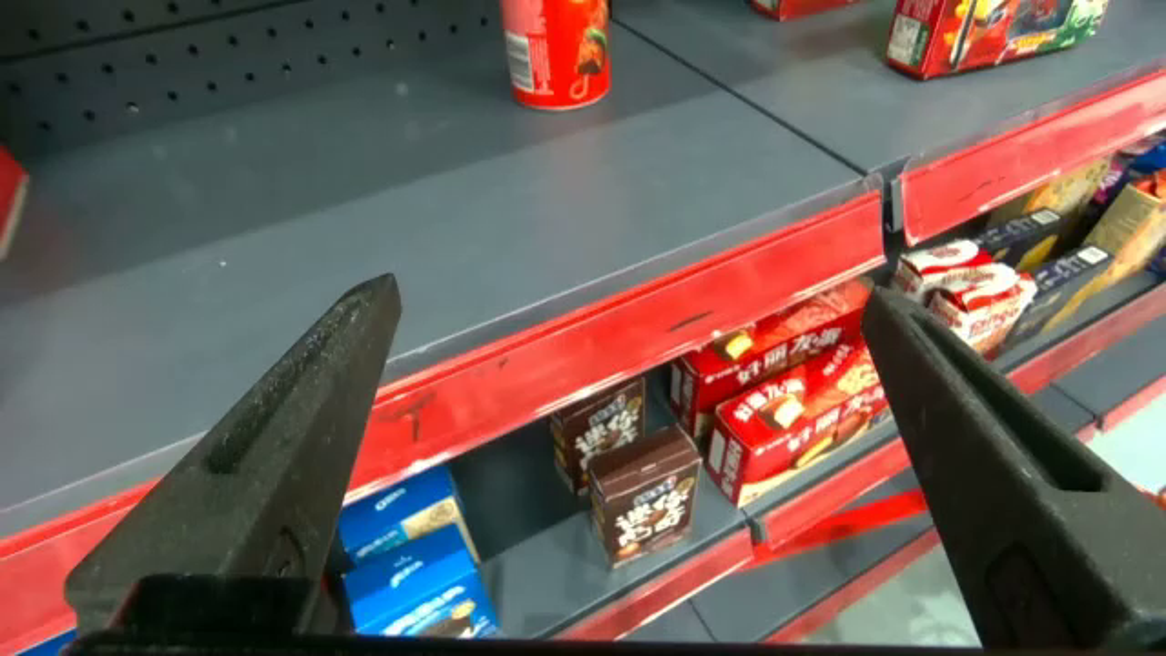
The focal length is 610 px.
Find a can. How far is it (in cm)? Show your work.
Location: (556, 28)
Opposite edges: (507, 54), (607, 54)
Size in the image = 607 − 507 = 100 px
Actual size ≈ 6.1 cm
Depth = focal length × actual size ÷ size in the image = 610 × 6.1 ÷ 100 = 37.2 cm
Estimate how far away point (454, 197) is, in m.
0.330
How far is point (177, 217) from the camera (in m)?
0.336
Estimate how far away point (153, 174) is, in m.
0.369
